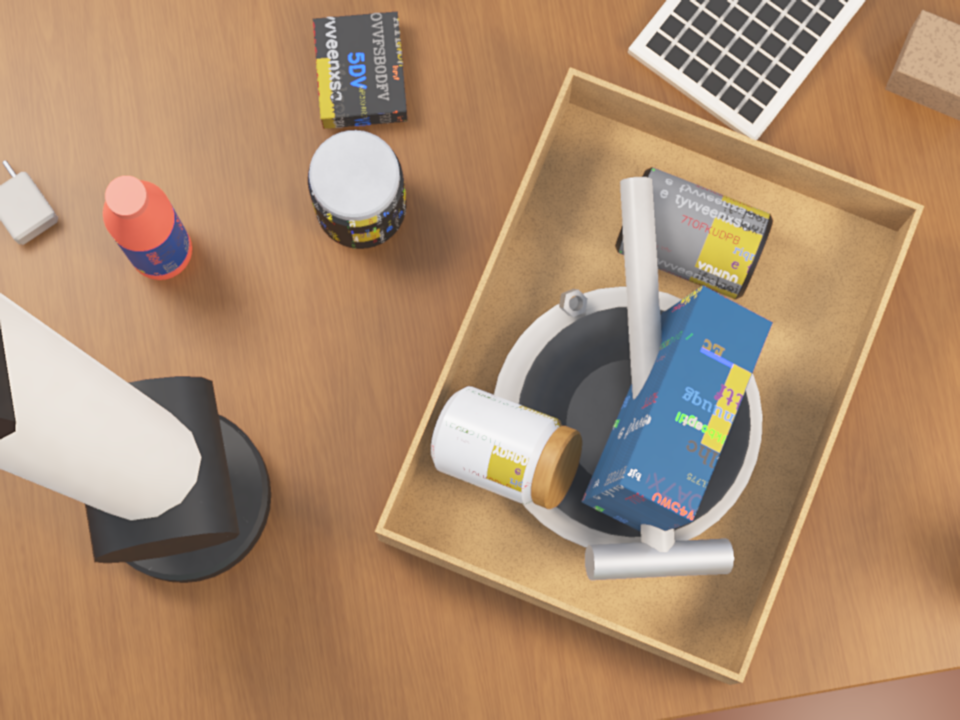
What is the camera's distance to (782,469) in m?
1.603

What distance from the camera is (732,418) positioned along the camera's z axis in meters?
1.484

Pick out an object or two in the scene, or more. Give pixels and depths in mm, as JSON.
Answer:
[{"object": "box", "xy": [360, 70], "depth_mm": 1637}]

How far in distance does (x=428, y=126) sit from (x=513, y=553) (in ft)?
1.186

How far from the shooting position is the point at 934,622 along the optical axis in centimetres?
158.4

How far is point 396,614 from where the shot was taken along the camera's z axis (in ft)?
5.197

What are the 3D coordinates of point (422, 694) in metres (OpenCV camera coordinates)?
(-0.045, 0.264, 1.573)

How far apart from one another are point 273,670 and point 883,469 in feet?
1.684

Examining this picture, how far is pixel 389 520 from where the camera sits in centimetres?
155.3

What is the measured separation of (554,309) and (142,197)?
0.345 meters

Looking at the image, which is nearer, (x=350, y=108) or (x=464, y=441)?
(x=464, y=441)

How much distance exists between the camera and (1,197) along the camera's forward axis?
162.3 centimetres

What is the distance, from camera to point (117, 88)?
1.663 metres

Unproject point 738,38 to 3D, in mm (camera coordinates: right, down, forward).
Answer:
(214, -267, 1655)

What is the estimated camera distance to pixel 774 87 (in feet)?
5.416

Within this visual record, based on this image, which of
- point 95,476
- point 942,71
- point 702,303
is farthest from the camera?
point 942,71

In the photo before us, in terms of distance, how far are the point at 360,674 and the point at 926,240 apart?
0.581 metres
